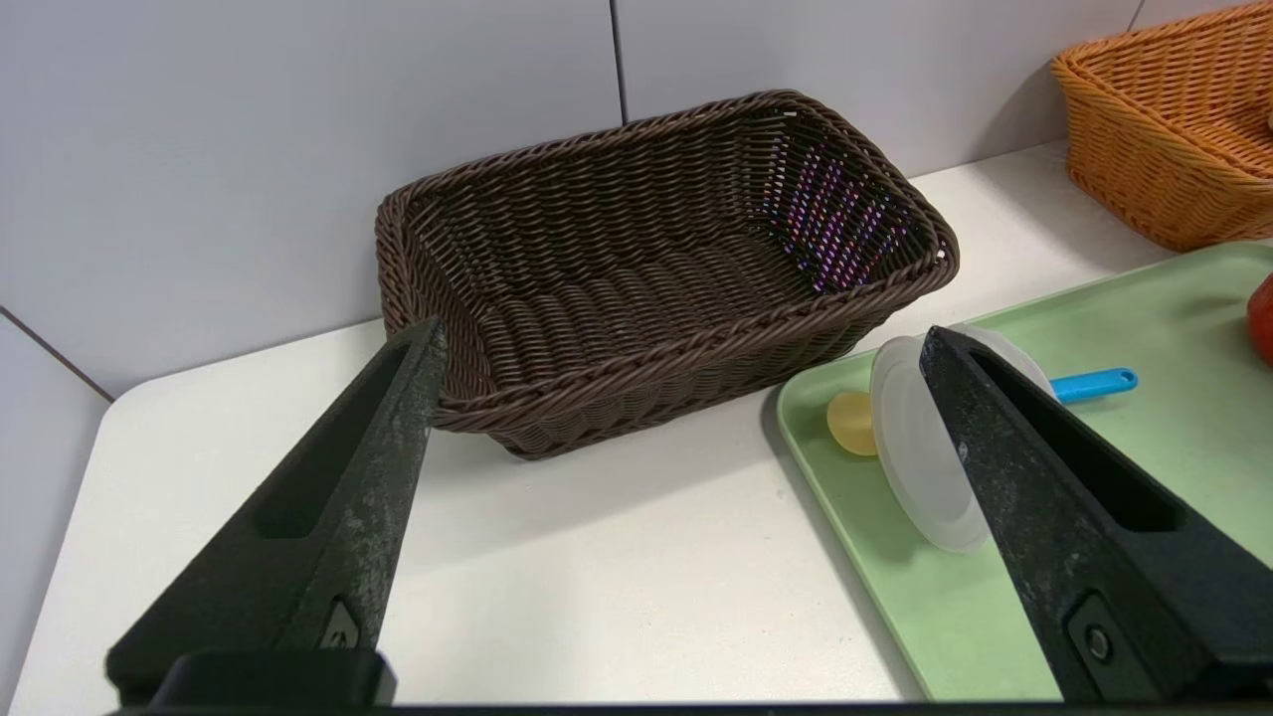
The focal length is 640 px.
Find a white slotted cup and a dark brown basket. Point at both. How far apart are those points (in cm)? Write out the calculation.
White slotted cup: at (920, 448), depth ≈ 31.7 cm
Dark brown basket: at (656, 268), depth ≈ 47.3 cm
Offset in the image plane ≈ 16.8 cm
Depth offset = 47.3 - 31.7 = 15.6 cm
Total distance = sqrt(offset in the image plane^2 + depth offset^2) = sqrt(16.8^2 + 15.6^2) = 22.9 cm
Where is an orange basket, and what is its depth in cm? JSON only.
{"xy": [1174, 130], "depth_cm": 40.3}
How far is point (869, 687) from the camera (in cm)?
29.2
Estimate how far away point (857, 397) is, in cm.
37.1
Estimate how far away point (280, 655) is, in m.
0.06
